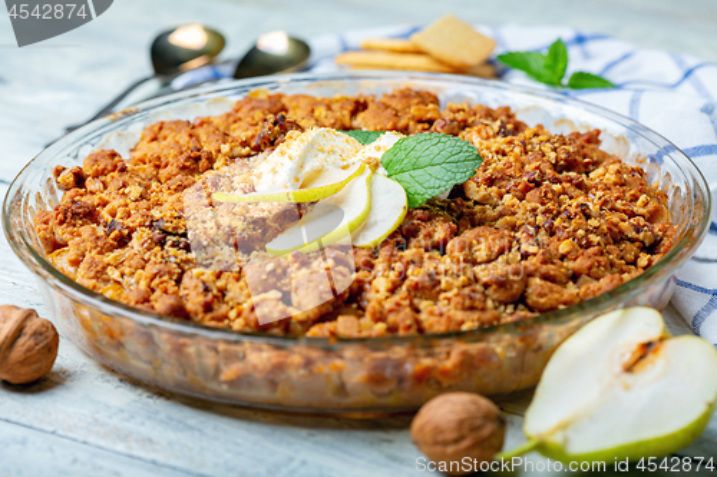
What's the nut piece near 458,430's width (centimeters)? No need to be exact. 3 cm
As seen in the photo, which lies farther from the camera: the pear slice near 307,189 or the metal spoon near 261,59? The metal spoon
Please estimate the real-world length of the mint sprig near 552,68, taking its longest visible dimension. Measure in centimeters. No need to be exact. 6 cm
Compute the norm of the vector from the crumble dessert near 397,282 to the pear slice near 307,189. Measure in centimeters. No need to be exact. 5 cm
